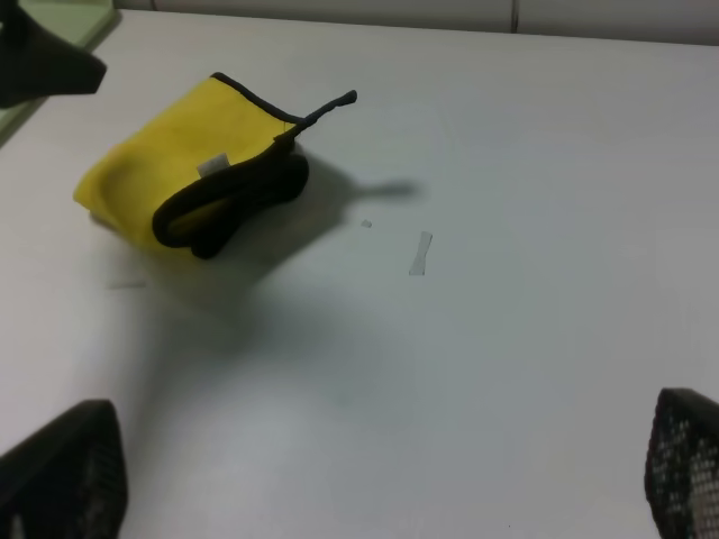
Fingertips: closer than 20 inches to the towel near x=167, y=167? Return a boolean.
true

